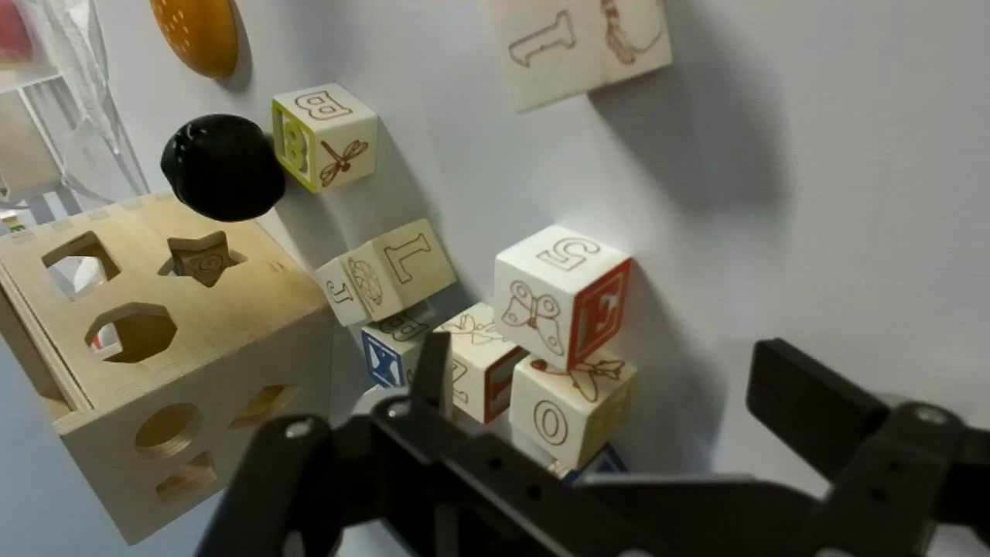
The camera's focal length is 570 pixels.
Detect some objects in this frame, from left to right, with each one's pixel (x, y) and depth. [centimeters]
clear plastic bag: [70, 29]; 47.5 cm
wooden shape sorter box: [156, 336]; 34.5 cm
orange toy food: [202, 34]; 28.8 cm
black round object: [224, 168]; 28.6 cm
wooden alphabet block: [324, 136]; 22.2 cm
wooden alphabet block: [349, 309]; 26.1 cm
wooden alphabet block: [392, 346]; 24.8 cm
wooden alphabet block: [395, 271]; 22.7 cm
wooden alphabet block: [481, 363]; 20.5 cm
wooden alphabet block: [549, 51]; 13.1 cm
wooden alphabet block: [560, 292]; 16.3 cm
wooden alphabet block: [572, 414]; 18.0 cm

